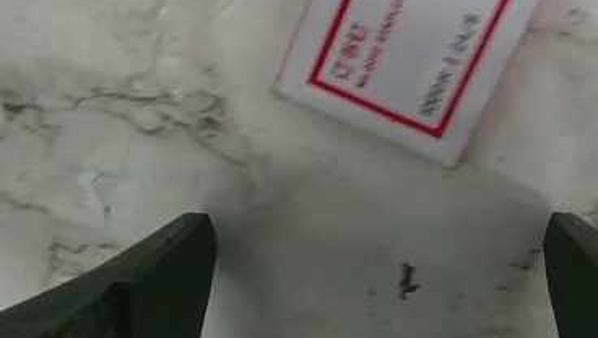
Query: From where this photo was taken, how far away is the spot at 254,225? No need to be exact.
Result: 16 cm
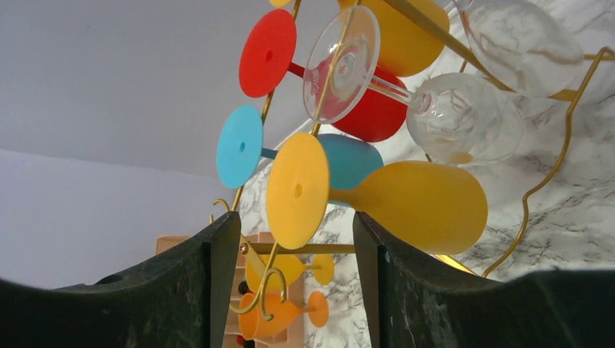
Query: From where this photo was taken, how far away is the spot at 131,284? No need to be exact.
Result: 6 cm
